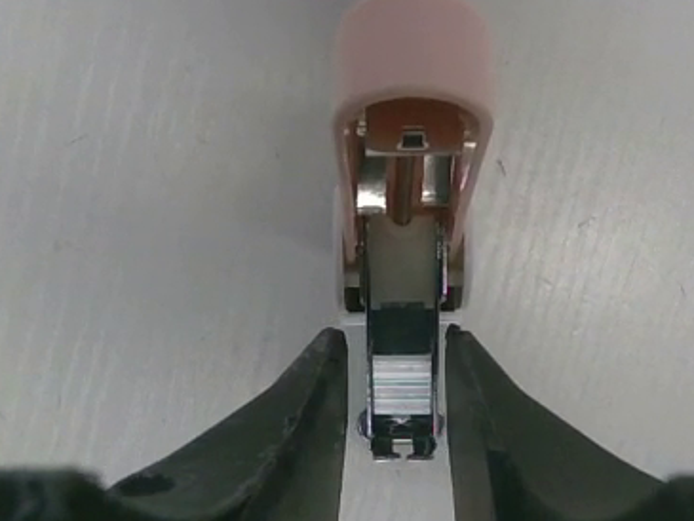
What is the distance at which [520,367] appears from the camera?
0.562 feet

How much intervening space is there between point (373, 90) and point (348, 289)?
2.53 inches

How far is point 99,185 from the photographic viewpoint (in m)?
0.166

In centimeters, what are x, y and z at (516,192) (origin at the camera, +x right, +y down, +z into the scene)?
(3.8, -1.5, 16.3)

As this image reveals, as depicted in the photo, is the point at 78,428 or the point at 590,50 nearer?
the point at 590,50

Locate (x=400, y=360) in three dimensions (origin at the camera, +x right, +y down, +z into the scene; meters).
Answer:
(0.011, 0.020, 0.151)

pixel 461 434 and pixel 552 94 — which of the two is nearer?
pixel 461 434

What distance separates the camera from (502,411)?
99 millimetres

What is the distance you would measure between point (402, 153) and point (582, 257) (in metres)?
0.079

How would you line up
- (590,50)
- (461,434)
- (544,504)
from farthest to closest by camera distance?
(590,50)
(461,434)
(544,504)

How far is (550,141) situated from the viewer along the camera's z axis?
160 mm

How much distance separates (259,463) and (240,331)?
90 millimetres

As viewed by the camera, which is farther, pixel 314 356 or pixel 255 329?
pixel 255 329

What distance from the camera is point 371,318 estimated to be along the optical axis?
14.8 centimetres

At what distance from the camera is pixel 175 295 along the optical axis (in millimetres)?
171

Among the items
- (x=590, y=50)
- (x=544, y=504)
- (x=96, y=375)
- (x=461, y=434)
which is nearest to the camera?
(x=544, y=504)

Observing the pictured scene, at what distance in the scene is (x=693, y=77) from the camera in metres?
0.155

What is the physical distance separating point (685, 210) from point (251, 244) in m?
0.098

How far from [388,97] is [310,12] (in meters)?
0.072

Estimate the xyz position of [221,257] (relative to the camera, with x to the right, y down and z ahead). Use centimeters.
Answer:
(-2.8, -0.1, 16.8)

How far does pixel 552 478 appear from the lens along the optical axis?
0.076 metres

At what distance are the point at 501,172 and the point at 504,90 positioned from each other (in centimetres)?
1.8

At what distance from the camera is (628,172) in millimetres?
160
